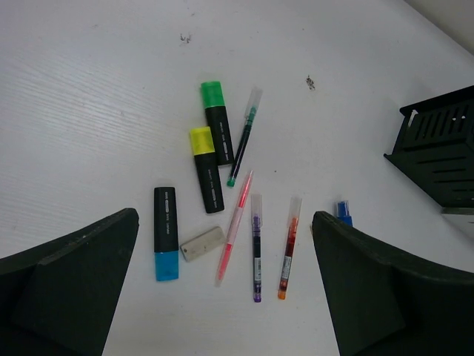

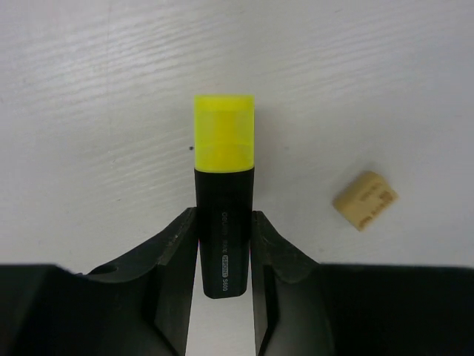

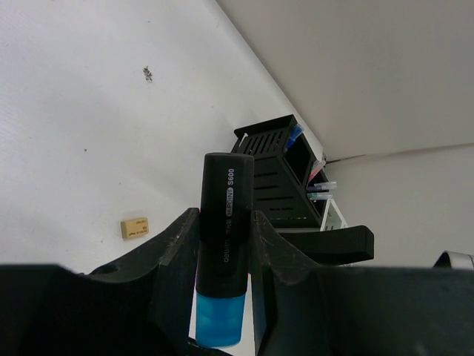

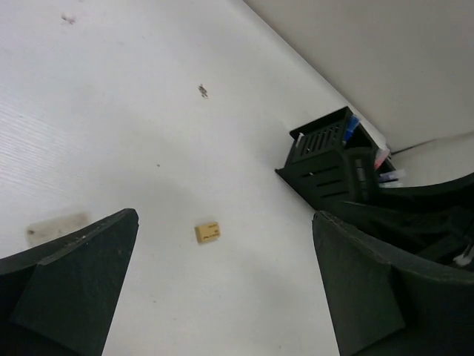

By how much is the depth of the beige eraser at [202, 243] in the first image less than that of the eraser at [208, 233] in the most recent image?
0.052 metres

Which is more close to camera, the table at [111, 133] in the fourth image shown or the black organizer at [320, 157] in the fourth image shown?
the table

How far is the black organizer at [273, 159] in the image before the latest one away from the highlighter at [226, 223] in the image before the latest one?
0.315 metres

